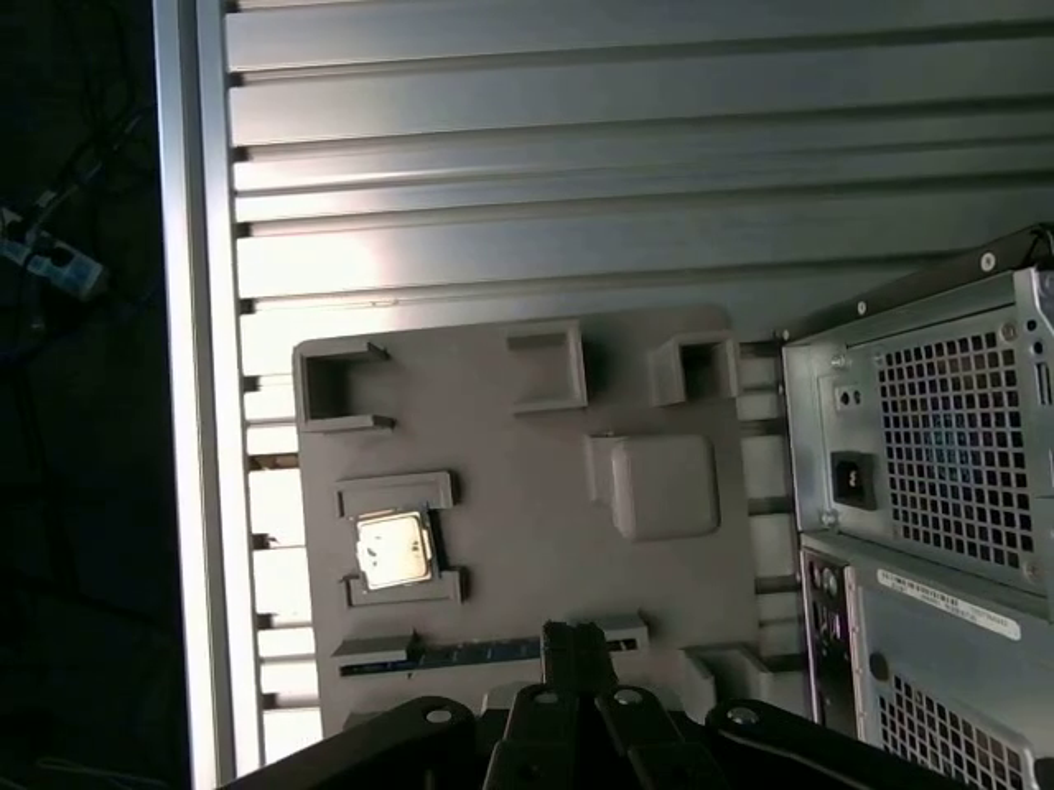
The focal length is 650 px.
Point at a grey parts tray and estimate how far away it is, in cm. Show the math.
Position in the image: (565, 451)
Edges: (307, 537), (745, 499)
Span in pixels = √((745 − 307)² + (537 − 499)²) = 440 px
Real span ≈ 21.8 cm
Depth = focal length × real span / span in pixels = 650 × 21.8 / 440 = 32.2 cm
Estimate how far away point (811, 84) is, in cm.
33.9
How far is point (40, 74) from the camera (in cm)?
118.0
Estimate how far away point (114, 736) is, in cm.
113.1
